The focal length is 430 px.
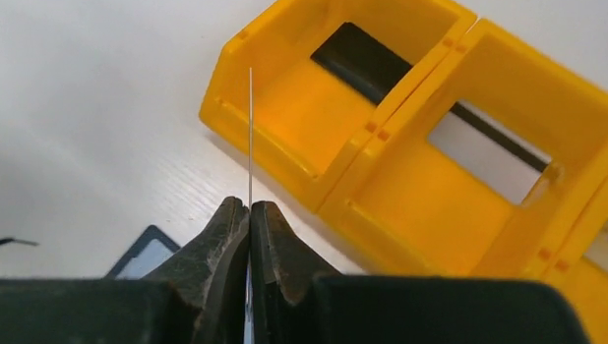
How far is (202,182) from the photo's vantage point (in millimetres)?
340

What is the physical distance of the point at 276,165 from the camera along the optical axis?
0.314m

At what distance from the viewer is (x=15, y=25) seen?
38.8cm

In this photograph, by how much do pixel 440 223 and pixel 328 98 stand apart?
0.136 metres

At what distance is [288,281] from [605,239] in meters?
0.340

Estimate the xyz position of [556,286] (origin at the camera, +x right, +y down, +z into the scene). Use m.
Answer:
(0.136, 0.062, 0.248)

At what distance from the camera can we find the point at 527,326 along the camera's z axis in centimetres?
3.4

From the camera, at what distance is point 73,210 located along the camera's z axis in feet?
1.073

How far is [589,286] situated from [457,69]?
0.179 metres

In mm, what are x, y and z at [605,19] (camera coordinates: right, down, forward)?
(272, -140, 411)

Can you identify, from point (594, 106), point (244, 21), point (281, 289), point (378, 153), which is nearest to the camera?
point (281, 289)

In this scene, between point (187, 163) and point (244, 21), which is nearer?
point (187, 163)

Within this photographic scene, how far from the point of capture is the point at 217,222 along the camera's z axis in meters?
0.113

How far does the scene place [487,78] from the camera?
328 mm

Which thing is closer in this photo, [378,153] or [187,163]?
[378,153]

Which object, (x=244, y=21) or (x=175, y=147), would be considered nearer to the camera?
(x=175, y=147)

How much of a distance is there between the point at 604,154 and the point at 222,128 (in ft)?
0.829

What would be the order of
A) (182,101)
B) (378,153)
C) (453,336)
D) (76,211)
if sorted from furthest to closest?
1. (182,101)
2. (76,211)
3. (378,153)
4. (453,336)

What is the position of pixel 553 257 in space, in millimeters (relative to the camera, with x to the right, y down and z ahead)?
(137, 47, 253)

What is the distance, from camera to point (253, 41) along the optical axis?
0.304m

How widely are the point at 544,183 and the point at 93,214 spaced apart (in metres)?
0.347

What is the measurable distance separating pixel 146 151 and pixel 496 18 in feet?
1.120

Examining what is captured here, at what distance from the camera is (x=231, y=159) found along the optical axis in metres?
0.348
